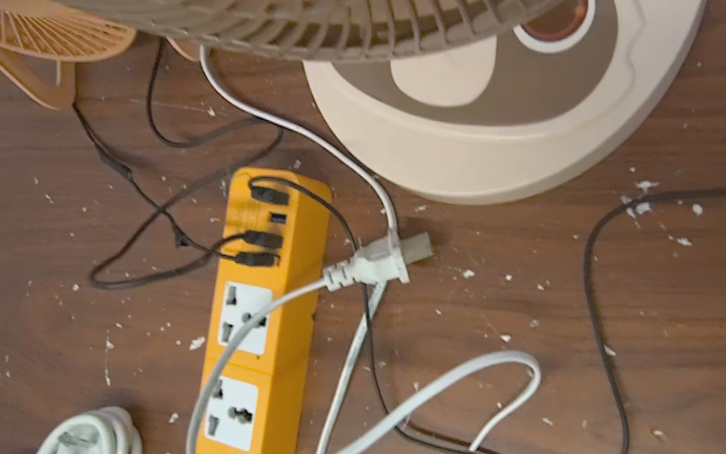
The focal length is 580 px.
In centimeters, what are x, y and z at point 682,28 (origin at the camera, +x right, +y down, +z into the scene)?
(13.9, -7.9, 24.6)

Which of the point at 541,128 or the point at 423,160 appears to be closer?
the point at 541,128

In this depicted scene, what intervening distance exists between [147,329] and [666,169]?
32.7 centimetres

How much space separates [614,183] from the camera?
26.5 centimetres

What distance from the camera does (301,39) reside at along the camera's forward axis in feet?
0.569

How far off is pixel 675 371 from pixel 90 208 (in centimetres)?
39.0

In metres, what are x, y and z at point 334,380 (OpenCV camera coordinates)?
(-0.014, 0.082, 0.324)

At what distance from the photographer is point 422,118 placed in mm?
290

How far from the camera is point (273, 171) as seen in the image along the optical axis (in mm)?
329

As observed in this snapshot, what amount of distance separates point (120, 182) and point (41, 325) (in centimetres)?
12.4

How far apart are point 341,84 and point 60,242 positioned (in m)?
0.262

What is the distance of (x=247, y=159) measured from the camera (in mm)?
366

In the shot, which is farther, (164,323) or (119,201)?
(119,201)

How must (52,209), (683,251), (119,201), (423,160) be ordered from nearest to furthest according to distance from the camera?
(683,251)
(423,160)
(119,201)
(52,209)

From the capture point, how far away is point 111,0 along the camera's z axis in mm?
184

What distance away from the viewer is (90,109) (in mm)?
449

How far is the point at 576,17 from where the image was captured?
9.99 inches

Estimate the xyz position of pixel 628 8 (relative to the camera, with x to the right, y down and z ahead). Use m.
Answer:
(0.117, -0.088, 0.251)

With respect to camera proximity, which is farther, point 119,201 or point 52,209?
point 52,209

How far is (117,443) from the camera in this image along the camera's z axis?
0.375m

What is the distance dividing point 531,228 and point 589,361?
0.217 ft

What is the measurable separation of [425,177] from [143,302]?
0.220 m

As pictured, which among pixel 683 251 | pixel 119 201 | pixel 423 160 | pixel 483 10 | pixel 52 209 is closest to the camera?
pixel 483 10
